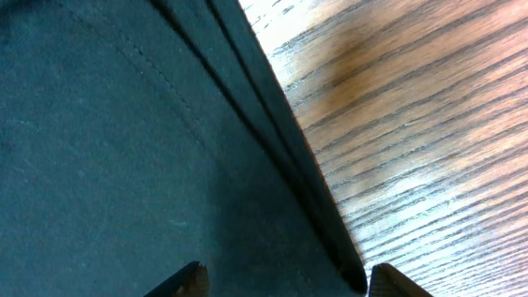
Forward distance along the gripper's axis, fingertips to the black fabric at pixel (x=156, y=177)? 1.5 in
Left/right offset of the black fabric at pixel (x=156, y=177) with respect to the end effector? 2.1 in left
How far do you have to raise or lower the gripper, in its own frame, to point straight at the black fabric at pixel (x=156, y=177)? 0.6 in up
